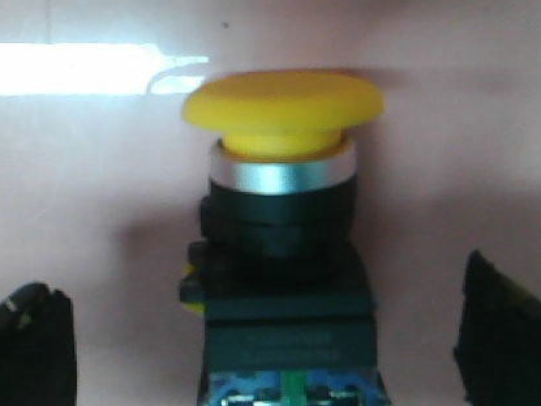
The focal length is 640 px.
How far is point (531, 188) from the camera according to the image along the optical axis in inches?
5.99

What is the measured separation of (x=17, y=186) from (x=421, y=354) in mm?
104

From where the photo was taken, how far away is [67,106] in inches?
5.62

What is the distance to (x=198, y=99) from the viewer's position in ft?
0.385

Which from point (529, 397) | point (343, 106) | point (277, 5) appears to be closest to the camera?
point (529, 397)

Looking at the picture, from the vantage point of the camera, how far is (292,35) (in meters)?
0.141

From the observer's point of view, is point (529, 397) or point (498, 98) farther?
point (498, 98)

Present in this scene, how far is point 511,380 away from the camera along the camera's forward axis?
99 mm

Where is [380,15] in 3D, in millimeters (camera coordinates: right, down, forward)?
(24, -42, 141)

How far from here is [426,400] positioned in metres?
0.164

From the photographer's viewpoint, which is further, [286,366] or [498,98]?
[498,98]

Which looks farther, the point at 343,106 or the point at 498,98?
the point at 498,98

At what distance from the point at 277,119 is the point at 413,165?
50 mm

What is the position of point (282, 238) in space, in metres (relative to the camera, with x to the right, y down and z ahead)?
(0.002, 0.006, 0.118)

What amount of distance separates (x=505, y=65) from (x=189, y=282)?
85mm

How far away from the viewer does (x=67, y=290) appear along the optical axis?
153 millimetres

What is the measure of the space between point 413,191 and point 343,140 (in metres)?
0.036

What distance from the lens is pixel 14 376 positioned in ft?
0.309

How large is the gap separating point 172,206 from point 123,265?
0.019 meters

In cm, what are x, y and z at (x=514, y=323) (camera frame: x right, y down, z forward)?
(3.5, 1.7, 9.7)

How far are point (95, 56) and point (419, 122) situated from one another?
0.245 ft

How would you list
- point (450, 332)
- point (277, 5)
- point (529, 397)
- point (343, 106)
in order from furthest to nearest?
point (450, 332), point (277, 5), point (343, 106), point (529, 397)

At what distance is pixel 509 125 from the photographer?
148 mm
